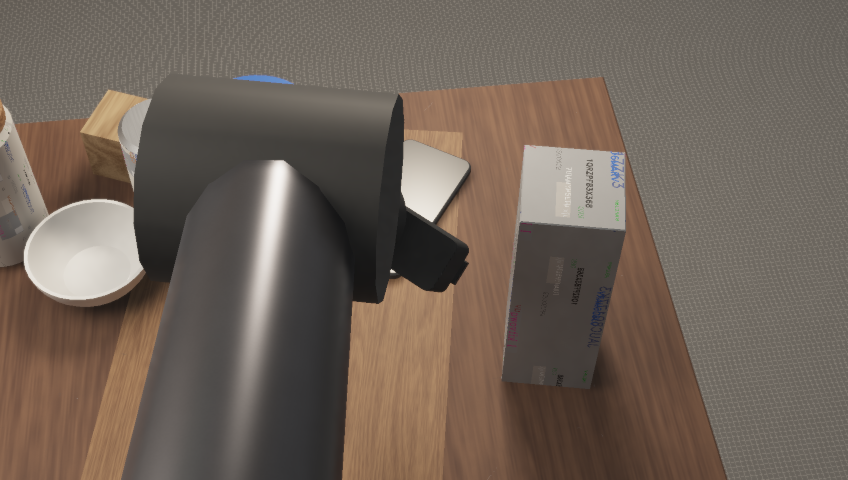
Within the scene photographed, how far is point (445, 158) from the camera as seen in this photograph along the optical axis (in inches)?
42.14

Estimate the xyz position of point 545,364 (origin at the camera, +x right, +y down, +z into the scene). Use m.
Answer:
(0.094, 0.096, 0.909)

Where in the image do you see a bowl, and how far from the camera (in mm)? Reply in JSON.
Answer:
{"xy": [85, 253], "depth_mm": 1005}

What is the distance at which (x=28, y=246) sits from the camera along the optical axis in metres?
0.97

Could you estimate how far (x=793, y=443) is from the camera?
6.418 feet

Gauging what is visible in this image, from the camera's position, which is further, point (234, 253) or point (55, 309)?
point (55, 309)

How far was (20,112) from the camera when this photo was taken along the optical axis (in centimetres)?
241.3

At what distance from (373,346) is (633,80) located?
166.2 cm

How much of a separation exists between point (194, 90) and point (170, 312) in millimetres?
133

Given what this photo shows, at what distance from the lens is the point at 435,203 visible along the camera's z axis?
3.403ft

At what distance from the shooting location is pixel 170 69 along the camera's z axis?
2495 mm

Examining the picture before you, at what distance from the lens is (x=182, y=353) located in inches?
17.94

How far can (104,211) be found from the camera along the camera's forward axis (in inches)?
39.54

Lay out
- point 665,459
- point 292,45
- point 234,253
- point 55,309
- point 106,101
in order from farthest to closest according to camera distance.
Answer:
point 292,45, point 106,101, point 55,309, point 665,459, point 234,253

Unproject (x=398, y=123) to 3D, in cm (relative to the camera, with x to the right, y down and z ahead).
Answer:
(-1.3, -5.9, 60.0)

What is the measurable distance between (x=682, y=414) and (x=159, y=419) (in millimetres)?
576

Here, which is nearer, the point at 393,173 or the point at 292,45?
the point at 393,173

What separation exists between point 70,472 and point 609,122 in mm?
573
